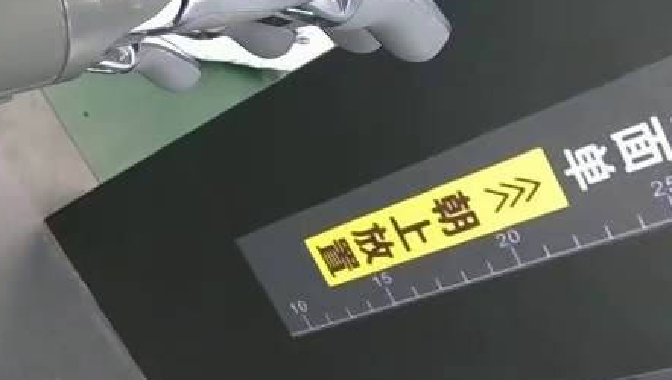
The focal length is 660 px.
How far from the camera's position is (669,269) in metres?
0.189

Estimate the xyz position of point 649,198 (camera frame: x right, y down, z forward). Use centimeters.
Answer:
(8.3, 0.2, 18.4)

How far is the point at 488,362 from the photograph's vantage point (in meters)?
0.217

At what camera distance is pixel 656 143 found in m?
0.179

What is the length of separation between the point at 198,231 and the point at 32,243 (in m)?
0.073

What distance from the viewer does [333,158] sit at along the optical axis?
0.211m

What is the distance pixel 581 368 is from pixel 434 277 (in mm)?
52

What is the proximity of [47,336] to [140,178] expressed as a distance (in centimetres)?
7.2

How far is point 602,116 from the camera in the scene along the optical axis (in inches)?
7.14

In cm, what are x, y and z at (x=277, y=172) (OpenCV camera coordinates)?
(-2.0, -0.6, 22.0)

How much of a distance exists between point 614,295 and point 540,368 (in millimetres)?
34

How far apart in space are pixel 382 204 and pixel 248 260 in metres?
0.056

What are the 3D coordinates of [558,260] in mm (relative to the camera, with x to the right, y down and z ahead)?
(64, 21, 198)

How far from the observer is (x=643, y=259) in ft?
0.623

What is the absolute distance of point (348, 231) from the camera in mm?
218

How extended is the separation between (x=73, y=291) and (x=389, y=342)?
5.21 inches

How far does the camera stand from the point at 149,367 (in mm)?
271

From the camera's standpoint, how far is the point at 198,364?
0.261 meters
